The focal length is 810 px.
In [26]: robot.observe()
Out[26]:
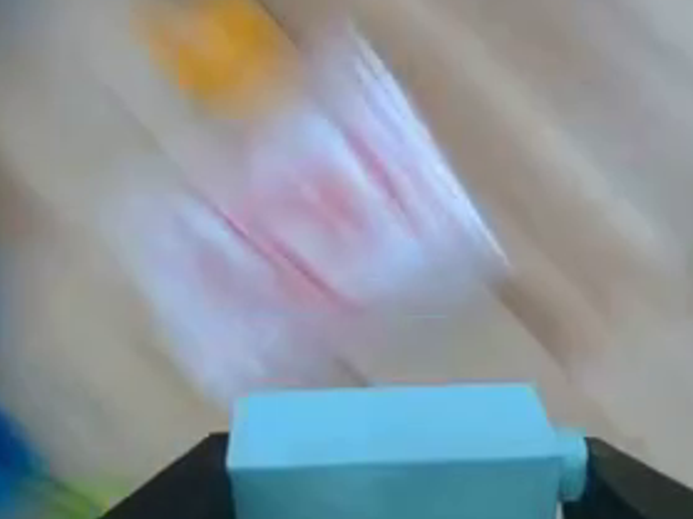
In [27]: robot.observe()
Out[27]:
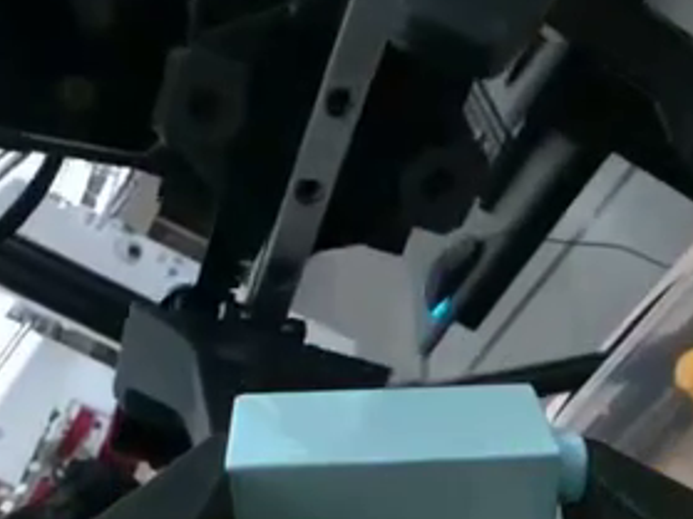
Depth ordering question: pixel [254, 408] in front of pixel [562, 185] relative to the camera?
yes
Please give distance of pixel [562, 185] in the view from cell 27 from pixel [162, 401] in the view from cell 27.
0.916 m
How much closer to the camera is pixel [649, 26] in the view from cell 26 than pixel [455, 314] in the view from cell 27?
0.874 m
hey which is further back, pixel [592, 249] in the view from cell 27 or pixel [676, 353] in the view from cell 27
pixel [592, 249] in the view from cell 27
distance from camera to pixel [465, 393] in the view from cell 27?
0.103 m
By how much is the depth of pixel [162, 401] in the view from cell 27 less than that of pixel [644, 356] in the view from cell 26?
0.043 m
